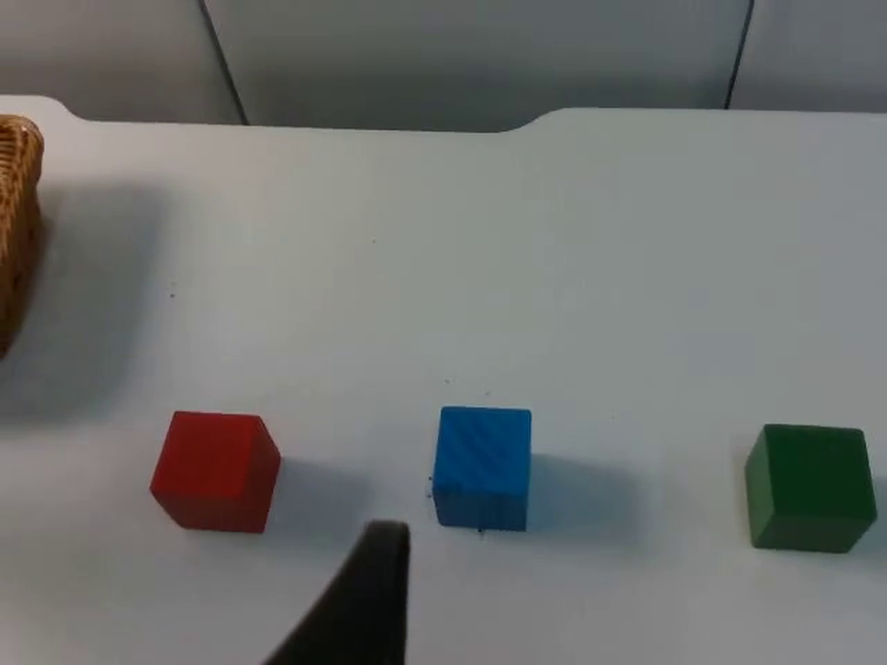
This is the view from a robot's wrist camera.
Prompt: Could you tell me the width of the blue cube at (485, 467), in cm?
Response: I'd estimate 4.9 cm.

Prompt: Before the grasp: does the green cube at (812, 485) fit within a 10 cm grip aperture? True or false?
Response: True

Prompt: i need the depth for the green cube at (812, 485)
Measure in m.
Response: Estimated at 0.415 m.

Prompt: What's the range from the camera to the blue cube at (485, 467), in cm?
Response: 43.4 cm.

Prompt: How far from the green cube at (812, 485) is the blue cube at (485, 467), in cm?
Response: About 15.9 cm.

